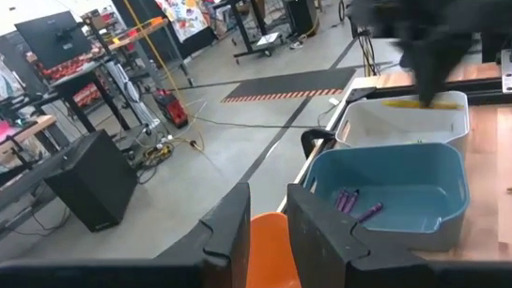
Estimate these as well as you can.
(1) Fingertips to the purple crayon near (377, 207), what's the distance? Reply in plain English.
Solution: Distance from the fingertips to the purple crayon near (377, 207): 41.7 centimetres.
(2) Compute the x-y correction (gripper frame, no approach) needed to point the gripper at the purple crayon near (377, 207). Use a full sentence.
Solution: The gripper should go 19.8 centimetres to the right and 19.7 centimetres down.
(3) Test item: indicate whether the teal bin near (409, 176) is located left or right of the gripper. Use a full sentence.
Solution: With respect to the fingers, the teal bin near (409, 176) is located on the right.
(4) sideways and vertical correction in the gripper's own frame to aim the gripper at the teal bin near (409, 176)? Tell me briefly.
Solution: It's 25.1 centimetres to the right and 15.5 centimetres down.
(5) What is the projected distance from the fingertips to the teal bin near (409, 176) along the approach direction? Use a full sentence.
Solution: Ignoring sideways offset, the teal bin near (409, 176) is ahead of the fingertips along the approach axis by 33.1 centimetres.
